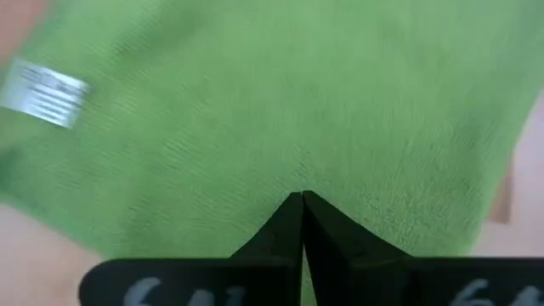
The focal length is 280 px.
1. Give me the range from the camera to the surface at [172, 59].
I'd estimate 0.125 metres.
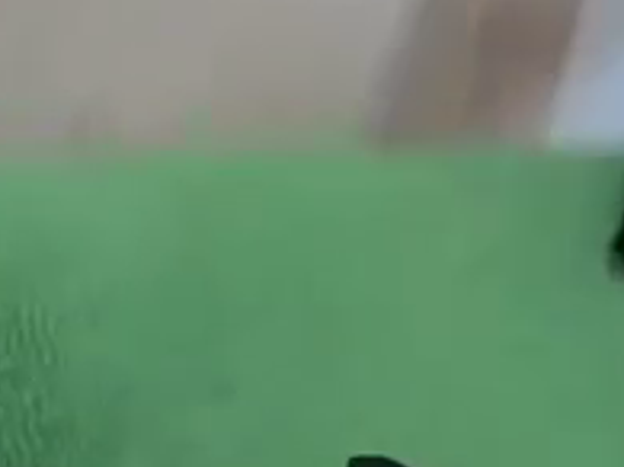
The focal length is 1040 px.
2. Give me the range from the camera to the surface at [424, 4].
I'd estimate 0.237 metres.
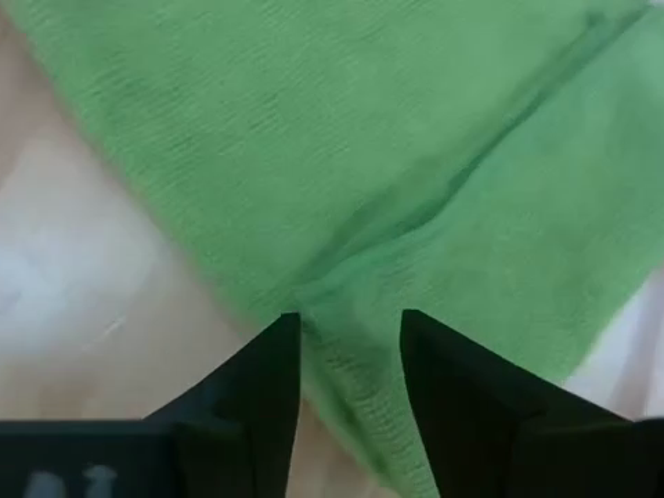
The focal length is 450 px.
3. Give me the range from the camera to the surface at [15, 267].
I'd estimate 0.109 metres.
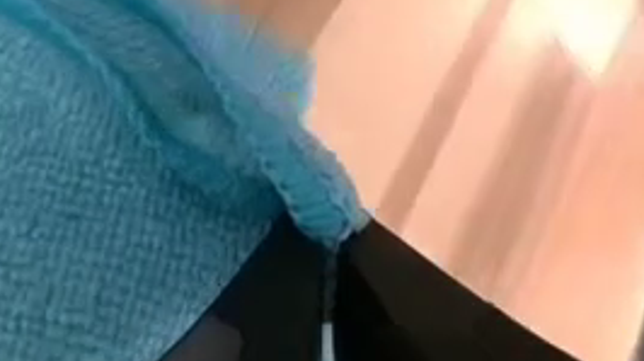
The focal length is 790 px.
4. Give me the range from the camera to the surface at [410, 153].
I'd estimate 0.187 metres.
